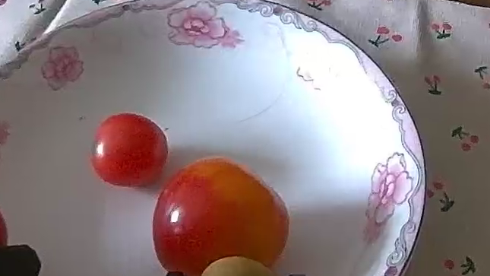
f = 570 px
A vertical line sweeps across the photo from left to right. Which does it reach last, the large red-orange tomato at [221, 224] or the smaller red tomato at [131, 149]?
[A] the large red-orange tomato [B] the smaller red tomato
A
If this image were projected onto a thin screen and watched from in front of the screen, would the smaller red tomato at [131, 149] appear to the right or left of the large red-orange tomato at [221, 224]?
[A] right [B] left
B
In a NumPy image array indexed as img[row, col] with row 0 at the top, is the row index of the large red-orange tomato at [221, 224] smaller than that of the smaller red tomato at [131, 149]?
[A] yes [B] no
B
